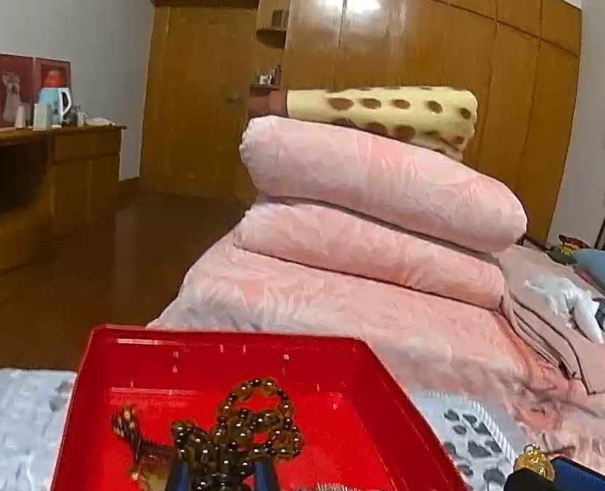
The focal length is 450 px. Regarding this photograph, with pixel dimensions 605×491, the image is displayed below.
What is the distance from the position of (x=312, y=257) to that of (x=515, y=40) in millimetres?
3116

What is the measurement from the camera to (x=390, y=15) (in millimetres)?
2993

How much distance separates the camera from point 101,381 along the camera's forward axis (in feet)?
1.112

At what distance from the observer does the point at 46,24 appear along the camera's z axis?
7.245 ft

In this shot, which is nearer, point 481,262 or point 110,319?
point 481,262

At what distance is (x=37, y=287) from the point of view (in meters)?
1.577

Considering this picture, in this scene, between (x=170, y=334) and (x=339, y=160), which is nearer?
(x=170, y=334)

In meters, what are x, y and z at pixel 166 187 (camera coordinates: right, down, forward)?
(-1.206, -0.565, 3.906)

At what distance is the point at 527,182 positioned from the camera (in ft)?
10.495

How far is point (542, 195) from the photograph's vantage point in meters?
3.206

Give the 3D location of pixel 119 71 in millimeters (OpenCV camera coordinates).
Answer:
(-1382, -1507, 3224)

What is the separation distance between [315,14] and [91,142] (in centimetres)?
188.9

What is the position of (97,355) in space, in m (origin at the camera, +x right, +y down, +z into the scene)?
(-0.167, 0.087, 0.328)

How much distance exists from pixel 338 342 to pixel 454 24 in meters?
3.354

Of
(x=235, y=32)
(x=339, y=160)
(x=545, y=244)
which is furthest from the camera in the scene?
(x=235, y=32)

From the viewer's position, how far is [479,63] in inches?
118.96

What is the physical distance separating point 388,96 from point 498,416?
738mm

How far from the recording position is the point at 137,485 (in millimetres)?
259

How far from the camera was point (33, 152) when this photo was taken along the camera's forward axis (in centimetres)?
188.1

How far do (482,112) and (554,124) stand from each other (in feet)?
2.116

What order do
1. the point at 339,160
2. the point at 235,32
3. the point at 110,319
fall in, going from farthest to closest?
the point at 235,32, the point at 110,319, the point at 339,160

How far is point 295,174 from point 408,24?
2718 mm
